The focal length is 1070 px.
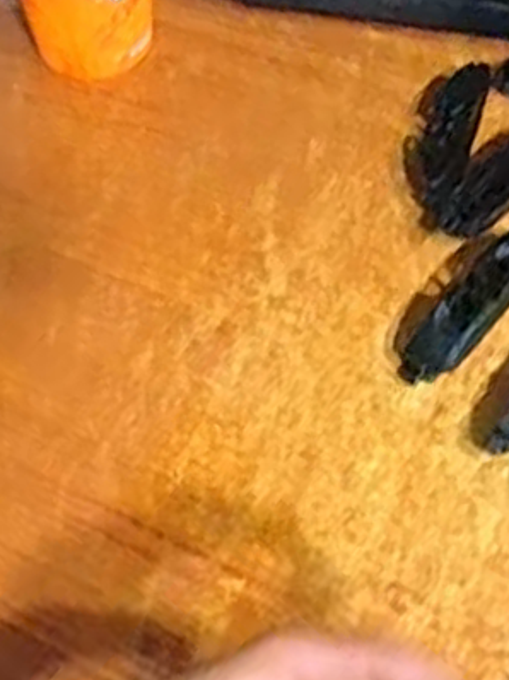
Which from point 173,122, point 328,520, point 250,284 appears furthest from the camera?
point 173,122

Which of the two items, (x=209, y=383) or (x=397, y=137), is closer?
(x=209, y=383)

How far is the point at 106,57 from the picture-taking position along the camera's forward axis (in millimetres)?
483

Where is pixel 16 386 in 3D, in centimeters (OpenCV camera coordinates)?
(-9.2, 1.8, 41.4)

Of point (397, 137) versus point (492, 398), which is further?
point (397, 137)

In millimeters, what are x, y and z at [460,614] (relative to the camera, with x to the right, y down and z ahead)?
(67, 88, 366)

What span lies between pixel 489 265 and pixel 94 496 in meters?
0.171

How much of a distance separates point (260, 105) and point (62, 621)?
0.240m

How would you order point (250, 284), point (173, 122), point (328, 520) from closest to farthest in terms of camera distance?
point (328, 520) → point (250, 284) → point (173, 122)

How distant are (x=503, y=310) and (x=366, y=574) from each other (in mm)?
114

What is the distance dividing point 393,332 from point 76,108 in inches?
7.30

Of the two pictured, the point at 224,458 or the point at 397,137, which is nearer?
the point at 224,458

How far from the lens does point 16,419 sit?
0.407 meters

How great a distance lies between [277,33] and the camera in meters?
0.507

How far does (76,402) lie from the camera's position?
1.342ft

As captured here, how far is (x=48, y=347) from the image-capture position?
42.3 centimetres

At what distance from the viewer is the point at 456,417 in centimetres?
40.2

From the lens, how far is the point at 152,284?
0.435m

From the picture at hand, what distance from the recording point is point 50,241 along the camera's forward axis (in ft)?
1.477

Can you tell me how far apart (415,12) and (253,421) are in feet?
0.728

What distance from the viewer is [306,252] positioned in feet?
1.444

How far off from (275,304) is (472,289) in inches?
3.00

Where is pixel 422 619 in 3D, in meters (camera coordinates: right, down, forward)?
(0.054, 0.090, 0.366)
